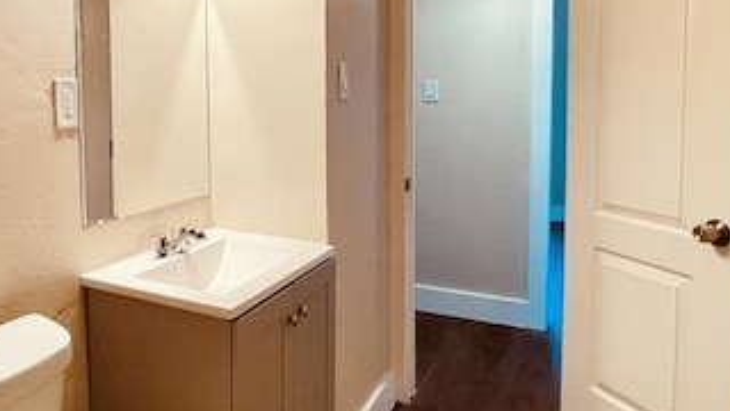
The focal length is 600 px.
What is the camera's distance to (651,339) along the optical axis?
2.04 meters

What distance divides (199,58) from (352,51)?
51 cm

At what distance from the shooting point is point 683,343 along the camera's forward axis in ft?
6.41

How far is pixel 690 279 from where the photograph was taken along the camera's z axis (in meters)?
1.91

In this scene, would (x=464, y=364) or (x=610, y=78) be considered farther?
(x=464, y=364)

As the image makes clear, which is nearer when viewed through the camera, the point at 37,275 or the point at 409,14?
the point at 37,275

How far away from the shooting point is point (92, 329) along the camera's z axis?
1510mm

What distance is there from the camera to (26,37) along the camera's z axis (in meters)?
1.24

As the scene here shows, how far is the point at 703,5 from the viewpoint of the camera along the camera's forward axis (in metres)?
1.76

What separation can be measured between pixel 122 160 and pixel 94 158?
0.11 m

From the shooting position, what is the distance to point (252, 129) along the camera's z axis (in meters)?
1.90

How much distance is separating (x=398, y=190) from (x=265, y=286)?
1.10m

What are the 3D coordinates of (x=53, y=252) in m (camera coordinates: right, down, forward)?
(-0.78, 0.12, 1.39)

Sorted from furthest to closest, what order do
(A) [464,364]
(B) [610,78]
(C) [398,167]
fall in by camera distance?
(A) [464,364]
(C) [398,167]
(B) [610,78]

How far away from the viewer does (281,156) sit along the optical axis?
6.16ft

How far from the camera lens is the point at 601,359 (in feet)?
7.28

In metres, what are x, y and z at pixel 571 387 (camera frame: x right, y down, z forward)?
(0.67, 0.60, 2.34)

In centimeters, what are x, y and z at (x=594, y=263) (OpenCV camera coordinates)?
(71, 17, 220)

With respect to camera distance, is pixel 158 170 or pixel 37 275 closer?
pixel 37 275

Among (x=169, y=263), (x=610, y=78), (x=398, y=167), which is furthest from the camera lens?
(x=398, y=167)

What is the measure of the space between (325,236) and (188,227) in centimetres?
44

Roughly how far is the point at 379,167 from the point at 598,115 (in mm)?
740

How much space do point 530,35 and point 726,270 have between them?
1787 millimetres
